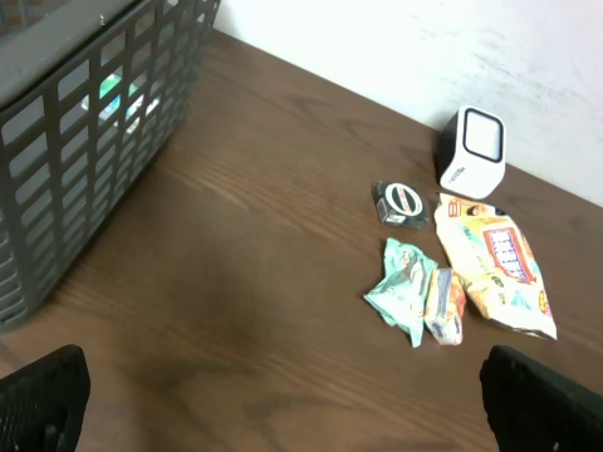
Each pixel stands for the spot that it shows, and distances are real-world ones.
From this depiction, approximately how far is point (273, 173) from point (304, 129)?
11.4cm

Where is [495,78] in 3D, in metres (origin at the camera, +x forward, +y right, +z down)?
(0.668, 0.311, -0.238)

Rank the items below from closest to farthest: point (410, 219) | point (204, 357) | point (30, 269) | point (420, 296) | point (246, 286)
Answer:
point (30, 269) < point (204, 357) < point (246, 286) < point (420, 296) < point (410, 219)

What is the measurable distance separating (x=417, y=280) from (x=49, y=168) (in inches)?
15.02

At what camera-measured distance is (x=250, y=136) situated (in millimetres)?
561

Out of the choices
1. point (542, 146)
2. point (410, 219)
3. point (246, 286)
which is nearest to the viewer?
point (246, 286)

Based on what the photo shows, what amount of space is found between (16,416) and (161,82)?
296mm

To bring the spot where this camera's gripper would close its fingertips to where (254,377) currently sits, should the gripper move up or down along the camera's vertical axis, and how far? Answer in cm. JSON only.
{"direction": "down", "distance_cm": 10.6}

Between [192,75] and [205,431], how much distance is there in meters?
0.334

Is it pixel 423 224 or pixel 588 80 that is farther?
pixel 588 80

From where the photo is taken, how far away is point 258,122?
22.93 inches

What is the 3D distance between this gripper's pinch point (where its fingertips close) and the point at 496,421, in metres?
0.048

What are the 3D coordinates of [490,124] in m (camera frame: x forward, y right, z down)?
(0.652, 0.296, -0.159)

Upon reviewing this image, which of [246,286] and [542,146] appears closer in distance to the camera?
[246,286]

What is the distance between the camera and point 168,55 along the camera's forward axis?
0.306 m

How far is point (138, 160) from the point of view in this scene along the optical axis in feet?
1.244

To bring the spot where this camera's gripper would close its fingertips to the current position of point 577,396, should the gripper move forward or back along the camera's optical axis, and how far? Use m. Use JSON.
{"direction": "back", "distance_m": 0.025}

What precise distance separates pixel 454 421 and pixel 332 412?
137 mm

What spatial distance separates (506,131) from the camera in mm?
730

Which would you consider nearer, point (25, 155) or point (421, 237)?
point (25, 155)

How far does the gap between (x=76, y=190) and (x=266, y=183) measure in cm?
28.0

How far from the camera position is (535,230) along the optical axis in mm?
679

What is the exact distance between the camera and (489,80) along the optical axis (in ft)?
2.207

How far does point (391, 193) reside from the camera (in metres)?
0.560

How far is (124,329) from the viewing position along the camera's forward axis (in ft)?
1.167

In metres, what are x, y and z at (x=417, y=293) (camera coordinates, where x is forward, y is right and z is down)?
(0.459, 0.128, 0.075)

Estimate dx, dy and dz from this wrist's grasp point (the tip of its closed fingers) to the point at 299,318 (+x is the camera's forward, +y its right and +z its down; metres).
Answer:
(0.333, 0.003, 0.063)
